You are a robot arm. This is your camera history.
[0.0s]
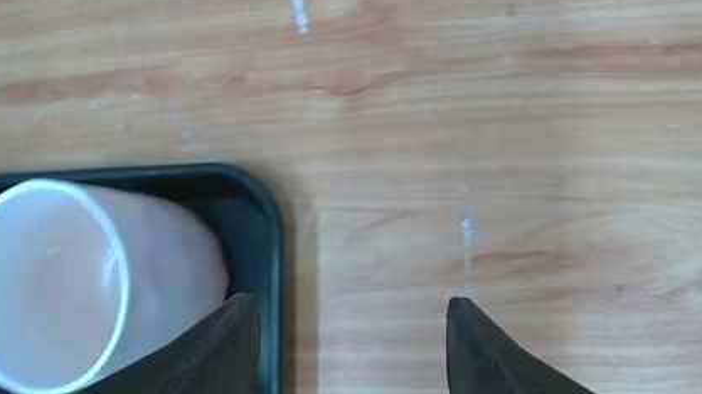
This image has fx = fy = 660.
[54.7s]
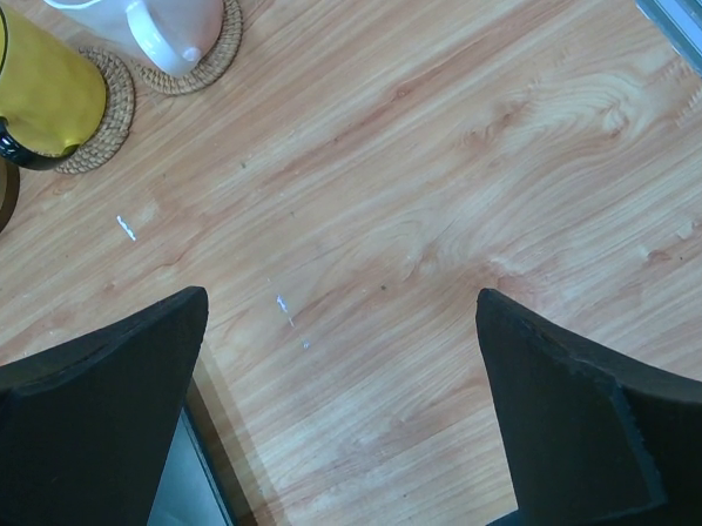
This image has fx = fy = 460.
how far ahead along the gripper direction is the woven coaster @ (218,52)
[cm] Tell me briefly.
24.5 centimeters along the approach axis.
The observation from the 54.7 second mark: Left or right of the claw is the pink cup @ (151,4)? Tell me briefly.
Left, that's it.
